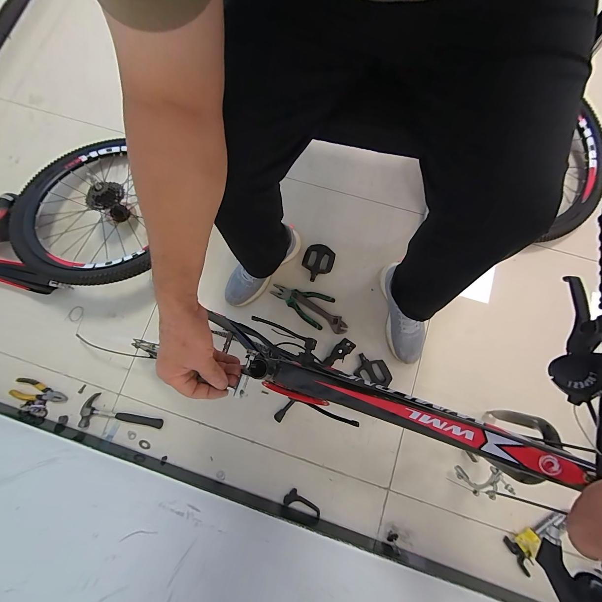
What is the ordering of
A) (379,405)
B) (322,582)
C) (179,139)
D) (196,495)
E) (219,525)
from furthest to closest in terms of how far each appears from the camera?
(196,495), (219,525), (322,582), (379,405), (179,139)

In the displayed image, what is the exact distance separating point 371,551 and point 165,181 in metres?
0.91

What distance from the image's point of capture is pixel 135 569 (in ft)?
1.44

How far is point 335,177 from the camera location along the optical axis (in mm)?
915

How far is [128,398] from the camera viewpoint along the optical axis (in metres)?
0.78

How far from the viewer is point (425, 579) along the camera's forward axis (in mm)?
639

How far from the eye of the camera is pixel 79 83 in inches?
39.32

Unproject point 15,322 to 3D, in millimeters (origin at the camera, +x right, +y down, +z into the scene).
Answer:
(-876, 67, 843)

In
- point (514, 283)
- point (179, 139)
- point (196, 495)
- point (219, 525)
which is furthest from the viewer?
point (514, 283)

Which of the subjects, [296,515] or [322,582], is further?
[296,515]

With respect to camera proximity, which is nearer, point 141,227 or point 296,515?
point 296,515

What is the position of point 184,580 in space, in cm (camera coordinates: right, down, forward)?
(-19.1, 45.7, 44.9)

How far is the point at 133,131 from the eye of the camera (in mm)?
274

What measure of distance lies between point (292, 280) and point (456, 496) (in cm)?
73.3

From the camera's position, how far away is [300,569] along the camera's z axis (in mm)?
545

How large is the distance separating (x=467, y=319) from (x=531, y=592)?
0.65m

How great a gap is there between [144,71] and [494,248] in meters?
0.46

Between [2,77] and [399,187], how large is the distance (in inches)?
56.55

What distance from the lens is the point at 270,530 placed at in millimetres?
624

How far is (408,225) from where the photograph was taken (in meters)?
0.84

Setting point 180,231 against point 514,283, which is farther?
point 514,283

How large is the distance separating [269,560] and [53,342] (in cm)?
84.1

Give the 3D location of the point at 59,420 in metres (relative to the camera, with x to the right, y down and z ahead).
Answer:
(-0.672, 0.333, 0.764)
